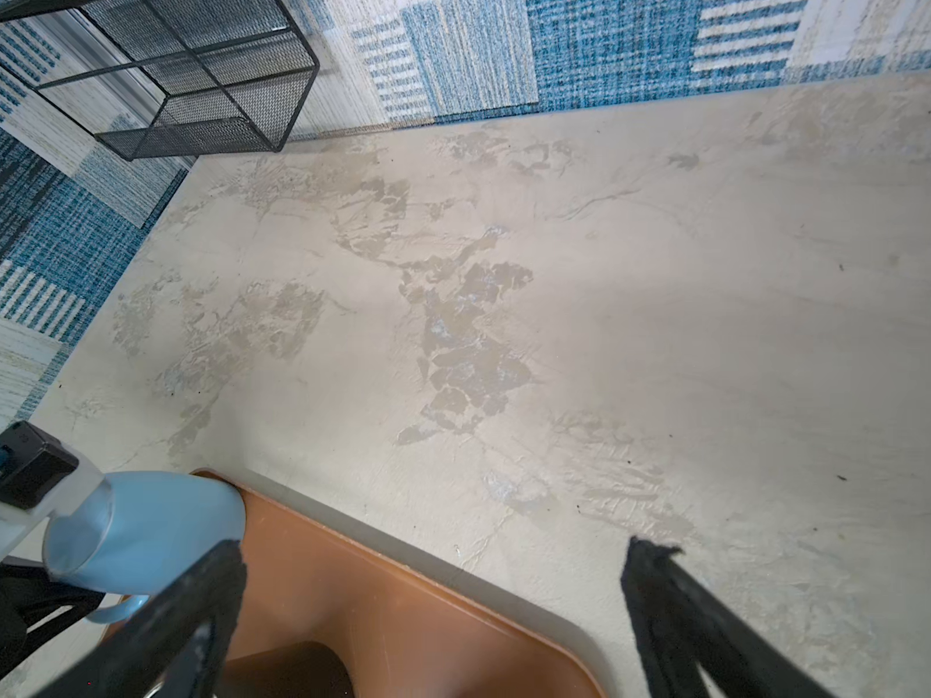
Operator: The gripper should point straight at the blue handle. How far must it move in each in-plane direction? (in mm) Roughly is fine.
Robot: left: 239 / down: 206
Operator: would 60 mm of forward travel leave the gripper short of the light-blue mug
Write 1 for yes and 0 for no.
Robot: 1
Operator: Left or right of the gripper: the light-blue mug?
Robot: left
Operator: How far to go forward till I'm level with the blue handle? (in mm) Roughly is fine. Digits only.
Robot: 112
